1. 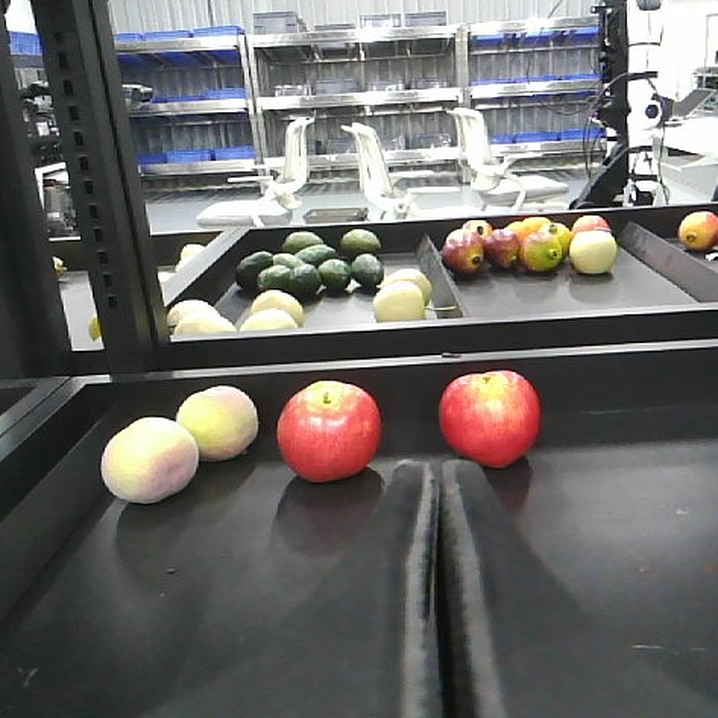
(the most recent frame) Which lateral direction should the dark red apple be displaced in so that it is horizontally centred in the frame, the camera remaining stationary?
Left.
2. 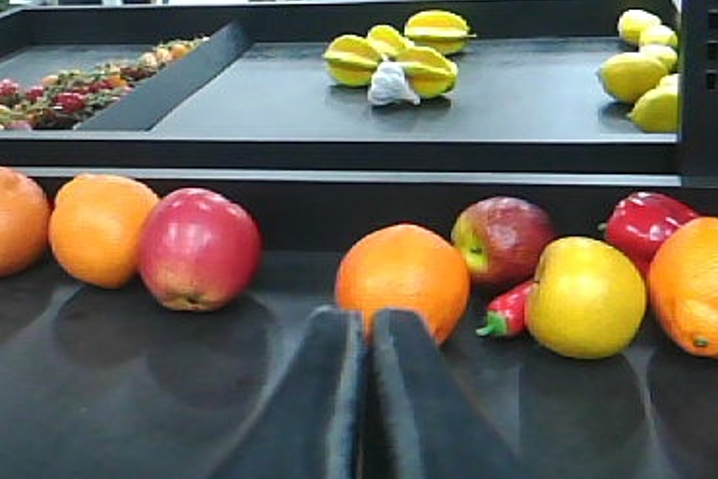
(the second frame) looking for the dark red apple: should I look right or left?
Left.
